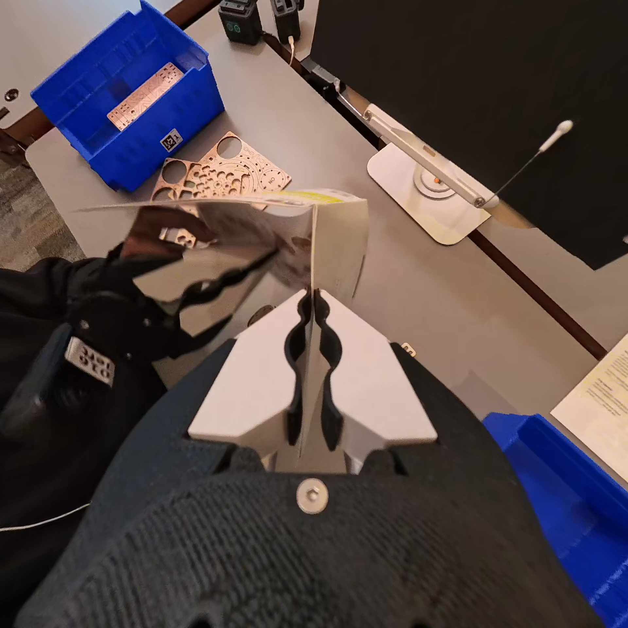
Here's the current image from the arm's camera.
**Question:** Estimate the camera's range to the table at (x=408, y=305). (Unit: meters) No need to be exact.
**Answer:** 0.45 m.

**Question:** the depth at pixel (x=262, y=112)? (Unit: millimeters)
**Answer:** 547 mm.

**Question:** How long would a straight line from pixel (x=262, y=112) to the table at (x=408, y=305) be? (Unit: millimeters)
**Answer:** 495 mm.

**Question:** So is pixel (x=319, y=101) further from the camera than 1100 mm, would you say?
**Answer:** No.

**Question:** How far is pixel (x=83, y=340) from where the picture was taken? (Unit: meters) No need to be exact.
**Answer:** 0.20 m.

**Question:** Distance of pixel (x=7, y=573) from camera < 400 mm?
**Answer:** Yes.

